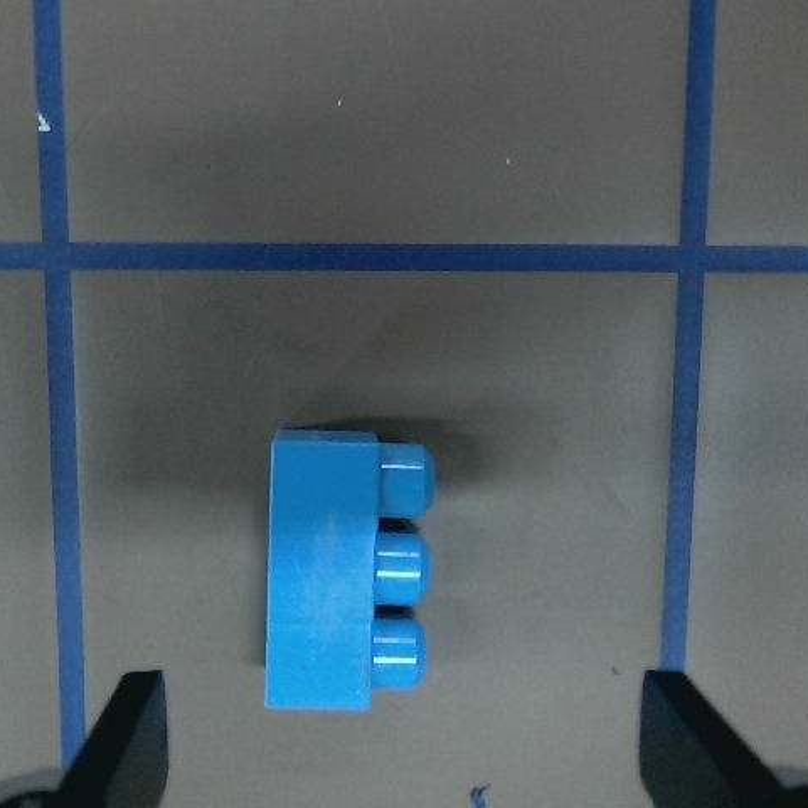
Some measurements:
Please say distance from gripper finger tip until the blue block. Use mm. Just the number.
109
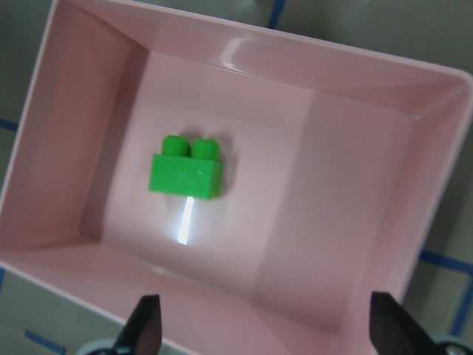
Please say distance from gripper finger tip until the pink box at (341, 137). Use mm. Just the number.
207
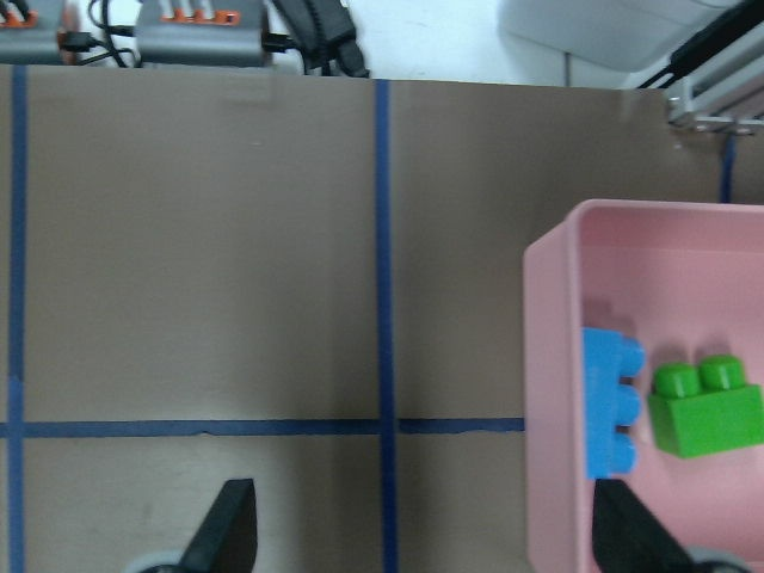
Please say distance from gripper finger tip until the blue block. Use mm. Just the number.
235
